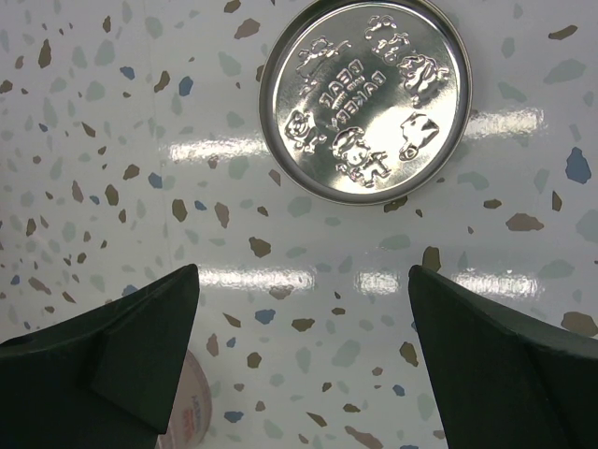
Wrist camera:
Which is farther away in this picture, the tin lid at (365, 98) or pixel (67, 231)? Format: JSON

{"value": "pixel (67, 231)"}

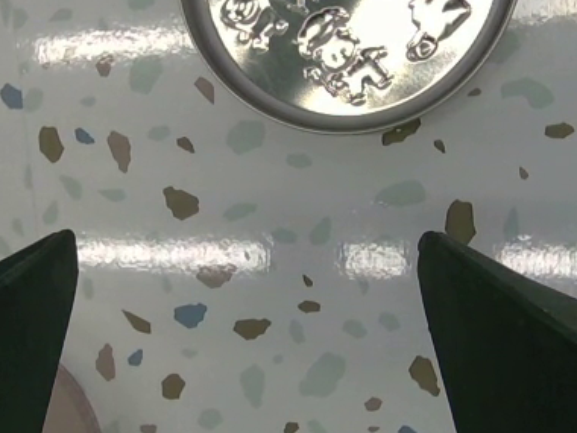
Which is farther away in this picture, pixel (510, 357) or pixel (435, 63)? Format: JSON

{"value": "pixel (435, 63)"}

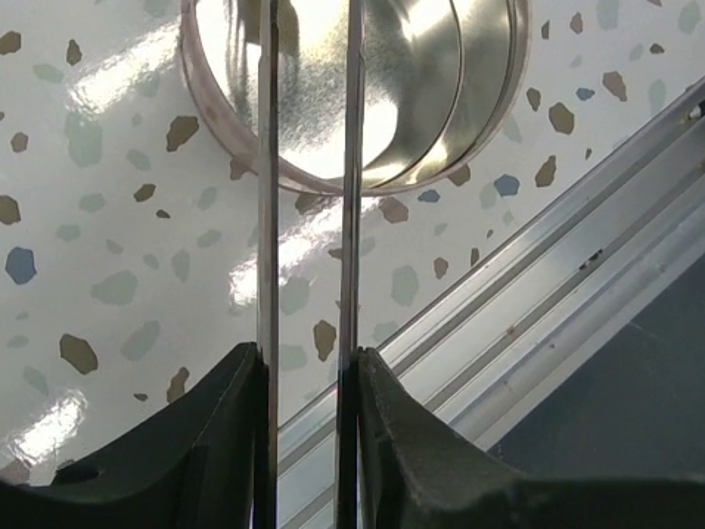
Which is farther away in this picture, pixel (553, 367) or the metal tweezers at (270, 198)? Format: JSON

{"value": "pixel (553, 367)"}

